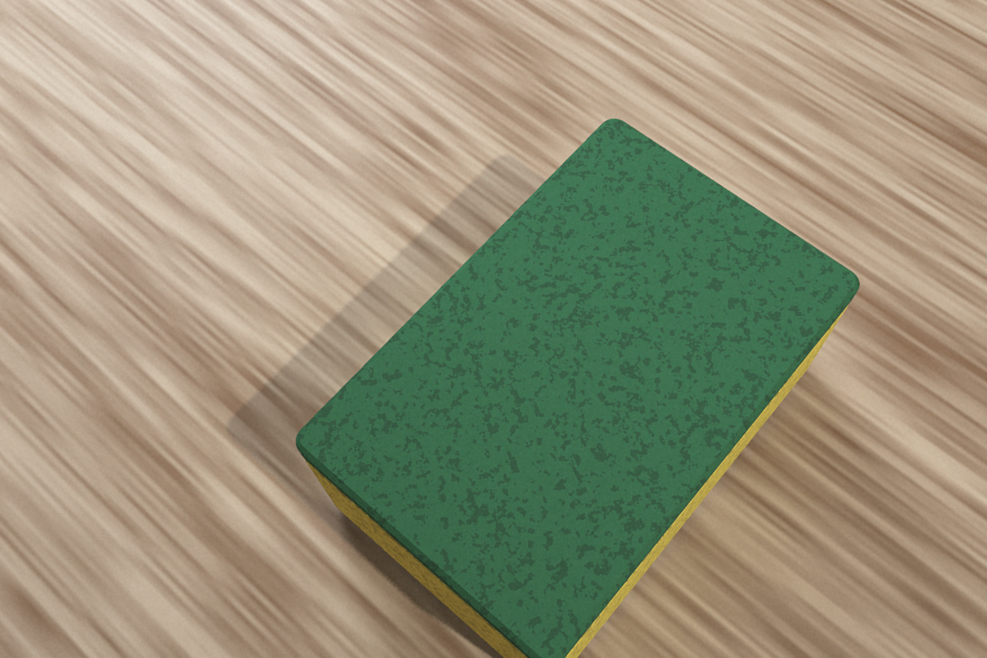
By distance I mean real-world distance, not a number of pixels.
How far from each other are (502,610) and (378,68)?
6.07 inches

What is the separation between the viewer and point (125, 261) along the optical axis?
0.24 meters

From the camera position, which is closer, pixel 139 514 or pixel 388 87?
pixel 139 514

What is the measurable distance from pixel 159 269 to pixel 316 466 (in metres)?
0.09

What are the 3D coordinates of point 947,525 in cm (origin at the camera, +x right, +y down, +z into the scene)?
(9.4, 4.1, 20.9)

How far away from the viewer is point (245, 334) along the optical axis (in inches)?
9.15

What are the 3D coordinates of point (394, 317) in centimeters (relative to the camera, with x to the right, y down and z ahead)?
(-2.3, -0.3, 23.3)

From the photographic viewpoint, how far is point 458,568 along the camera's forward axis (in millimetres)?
168

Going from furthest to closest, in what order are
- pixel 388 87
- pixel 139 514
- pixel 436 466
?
pixel 388 87 → pixel 139 514 → pixel 436 466

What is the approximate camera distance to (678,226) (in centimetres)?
19.4

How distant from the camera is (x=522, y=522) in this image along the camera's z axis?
0.560ft

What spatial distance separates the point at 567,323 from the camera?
0.611ft

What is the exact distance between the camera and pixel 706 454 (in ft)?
0.57

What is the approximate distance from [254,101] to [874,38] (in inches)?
6.36

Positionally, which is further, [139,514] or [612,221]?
[139,514]

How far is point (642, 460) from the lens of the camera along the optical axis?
0.573 ft

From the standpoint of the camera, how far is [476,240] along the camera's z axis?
0.24 m

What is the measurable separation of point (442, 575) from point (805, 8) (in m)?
0.18

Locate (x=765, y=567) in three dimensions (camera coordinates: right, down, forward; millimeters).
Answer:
(56, 49, 206)

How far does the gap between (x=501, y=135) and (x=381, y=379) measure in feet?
0.31

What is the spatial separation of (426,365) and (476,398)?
0.037 feet

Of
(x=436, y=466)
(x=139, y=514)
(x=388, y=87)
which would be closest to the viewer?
(x=436, y=466)

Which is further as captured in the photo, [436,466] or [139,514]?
[139,514]
